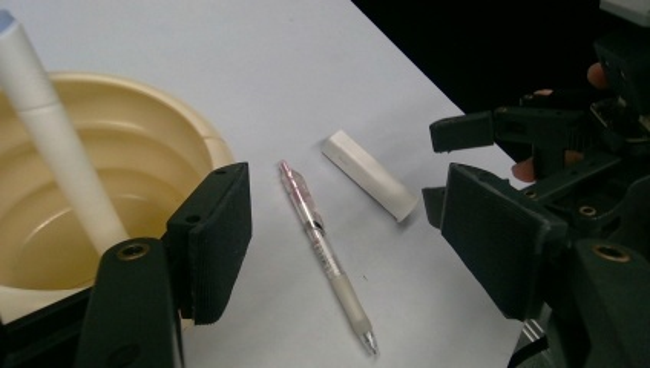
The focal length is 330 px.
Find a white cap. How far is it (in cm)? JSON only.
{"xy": [368, 175], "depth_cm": 26.7}
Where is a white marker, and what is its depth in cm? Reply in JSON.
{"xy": [52, 144], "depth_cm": 11.0}
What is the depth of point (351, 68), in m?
0.374
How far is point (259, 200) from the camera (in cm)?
23.6
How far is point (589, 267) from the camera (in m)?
0.061
